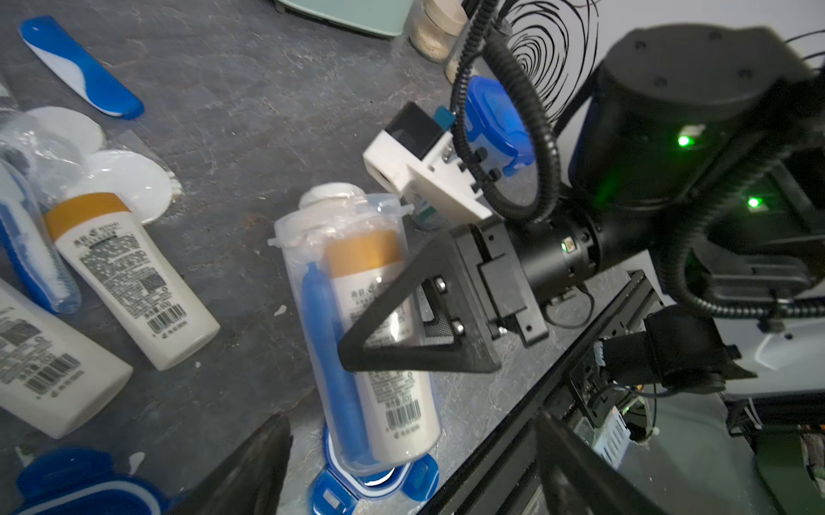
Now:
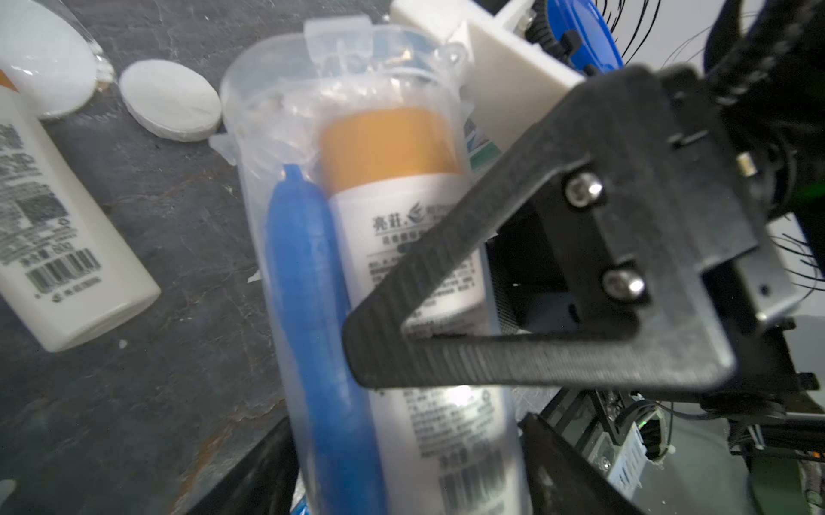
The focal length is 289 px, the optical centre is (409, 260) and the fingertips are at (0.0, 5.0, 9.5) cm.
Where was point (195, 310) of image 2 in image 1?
[241, 338]
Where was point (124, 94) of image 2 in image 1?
[187, 199]
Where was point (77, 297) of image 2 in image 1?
[175, 334]
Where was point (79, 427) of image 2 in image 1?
[177, 419]
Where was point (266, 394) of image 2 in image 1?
[292, 394]
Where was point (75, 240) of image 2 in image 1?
[171, 299]
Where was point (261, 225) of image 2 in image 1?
[299, 291]
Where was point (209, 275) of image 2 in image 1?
[248, 313]
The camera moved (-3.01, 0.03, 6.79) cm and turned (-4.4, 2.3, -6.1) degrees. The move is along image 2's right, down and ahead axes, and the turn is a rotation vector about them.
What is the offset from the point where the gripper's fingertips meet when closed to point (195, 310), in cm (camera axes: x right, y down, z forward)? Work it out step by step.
Match in image 1: (241, 338)
Lens distortion: small
Without the rotation = (241, 338) rotated by (4.4, -2.3, 6.1) degrees = (222, 297)
Parallax in x = 222 - 195 = 27 px
Pixels from centre = 222 - 409 = -187 px
Depth = (focal length * move right - pixels from centre * move ahead) / parallax = (289 * (-3.01) - (-187) * 6.79) / 27 = (-869.89 - (-1269.73)) / 27 = 399.84 / 27 = 14.8 cm
Right of the camera ~ -11.0 cm
Down from the camera ~ 2.4 cm
From the fingertips = (right, down, depth) - fingertips = (-11.0, 2.4, 14.8) - (0.0, 5.0, 9.5) = (-11.0, -2.6, 5.3) cm
Would the fingertips close on that exact spot? no
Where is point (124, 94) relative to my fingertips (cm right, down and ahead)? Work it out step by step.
Match in image 1: (187, 199)
Lens distortion: small, but non-square pixels can throw off triangulation
Depth by eye ~ 15.6 cm
Right of the camera ~ -15.5 cm
Down from the camera ~ -8.5 cm
From the fingertips = (right, down, depth) - fingertips = (-15.5, -8.5, 15.6) - (0.0, 5.0, 9.5) = (-15.5, -13.5, 6.1) cm
Would the fingertips close on that exact spot? no
